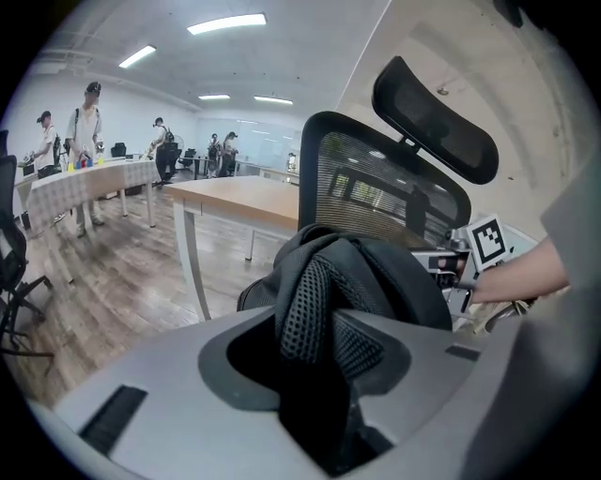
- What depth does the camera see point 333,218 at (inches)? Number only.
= 11.7
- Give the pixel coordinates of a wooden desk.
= 238,197
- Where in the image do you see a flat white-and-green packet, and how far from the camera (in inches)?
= No flat white-and-green packet in view
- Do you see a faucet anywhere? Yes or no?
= No
